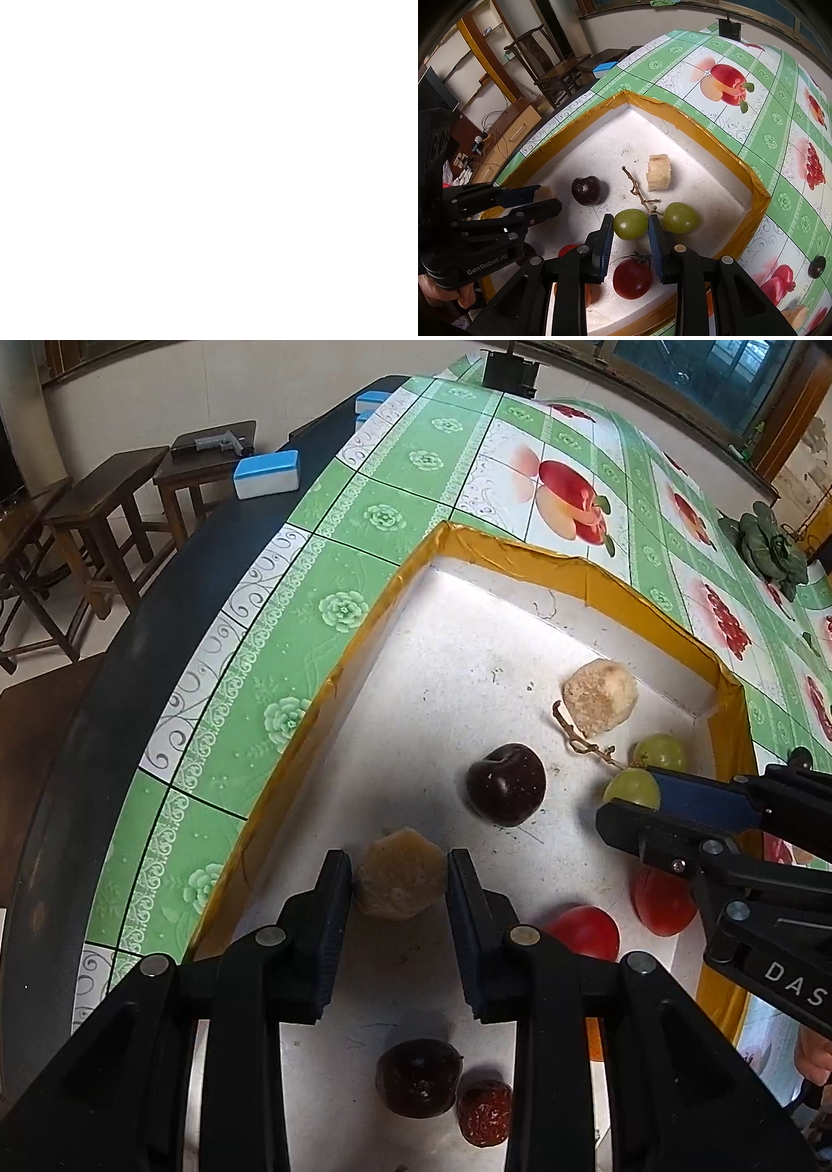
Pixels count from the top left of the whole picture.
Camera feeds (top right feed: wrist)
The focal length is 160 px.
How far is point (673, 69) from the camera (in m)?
0.187
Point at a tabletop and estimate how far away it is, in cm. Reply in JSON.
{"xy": [754, 119], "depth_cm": 15.7}
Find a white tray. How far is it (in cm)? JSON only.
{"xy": [739, 186], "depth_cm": 11.2}
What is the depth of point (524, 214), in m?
0.104
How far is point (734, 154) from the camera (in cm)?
9.9
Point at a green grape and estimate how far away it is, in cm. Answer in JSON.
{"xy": [630, 224], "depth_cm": 11.2}
